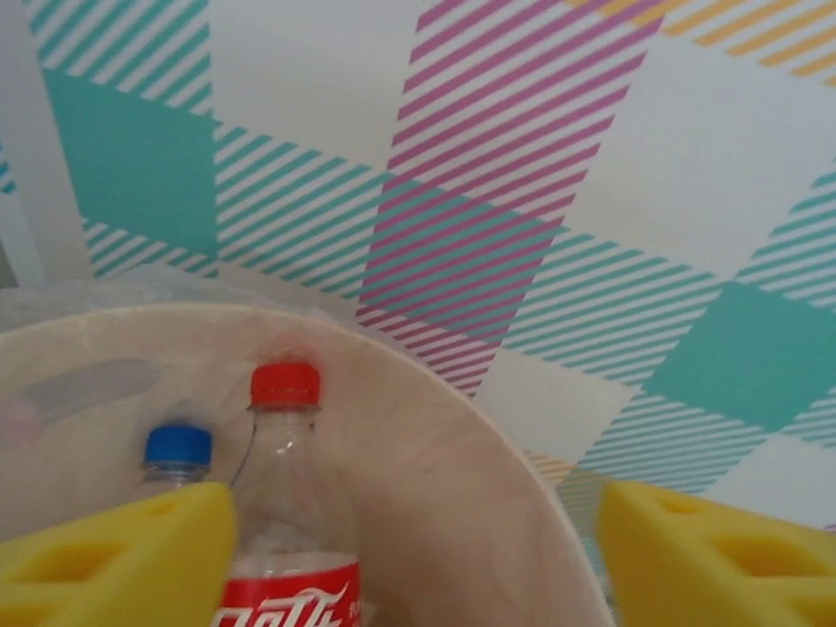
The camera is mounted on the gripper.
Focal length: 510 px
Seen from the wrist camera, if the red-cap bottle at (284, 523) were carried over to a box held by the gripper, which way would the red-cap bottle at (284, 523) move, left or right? right
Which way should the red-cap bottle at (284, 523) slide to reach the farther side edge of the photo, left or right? right
